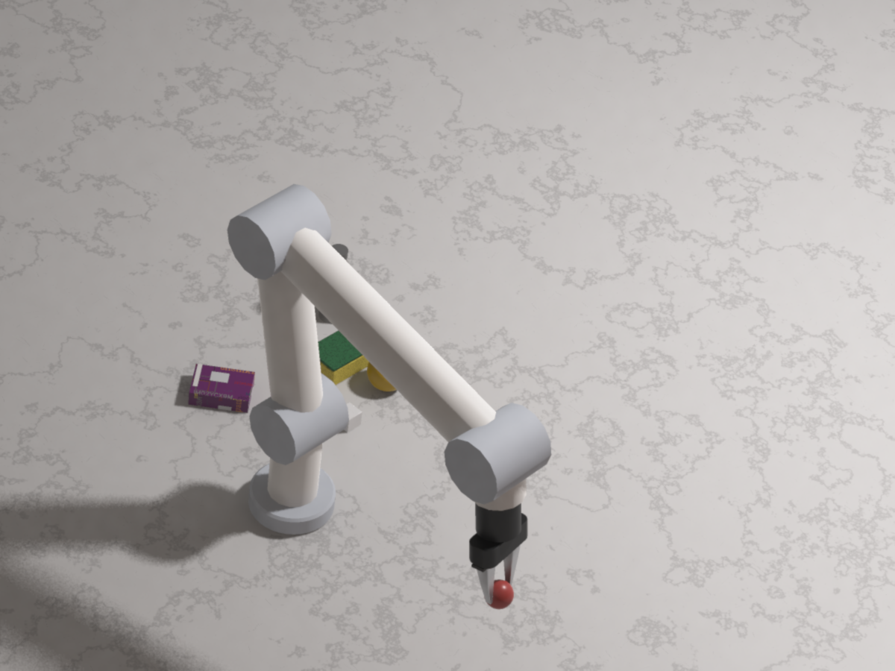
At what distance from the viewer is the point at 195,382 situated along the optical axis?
14.405ft

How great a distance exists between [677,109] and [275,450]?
1313 mm

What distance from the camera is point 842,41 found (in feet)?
17.319

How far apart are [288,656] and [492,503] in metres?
0.435

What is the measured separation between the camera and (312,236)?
3.905 m

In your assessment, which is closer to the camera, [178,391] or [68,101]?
[178,391]

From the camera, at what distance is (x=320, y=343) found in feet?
14.648

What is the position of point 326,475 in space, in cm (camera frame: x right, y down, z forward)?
(-18.6, 21.5, 426.0)

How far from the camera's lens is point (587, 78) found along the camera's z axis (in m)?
5.113

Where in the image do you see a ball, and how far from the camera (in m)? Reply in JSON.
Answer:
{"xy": [501, 594], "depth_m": 3.937}

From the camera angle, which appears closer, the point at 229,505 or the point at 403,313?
the point at 229,505

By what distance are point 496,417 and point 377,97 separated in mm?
1339

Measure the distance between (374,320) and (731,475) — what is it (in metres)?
0.816

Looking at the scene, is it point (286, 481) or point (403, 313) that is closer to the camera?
point (286, 481)

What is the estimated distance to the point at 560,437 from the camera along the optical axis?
14.509 ft

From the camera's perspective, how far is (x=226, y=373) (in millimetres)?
4412

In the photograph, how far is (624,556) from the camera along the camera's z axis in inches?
167.23

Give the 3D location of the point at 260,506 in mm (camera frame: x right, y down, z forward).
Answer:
(-283, 259, 4199)
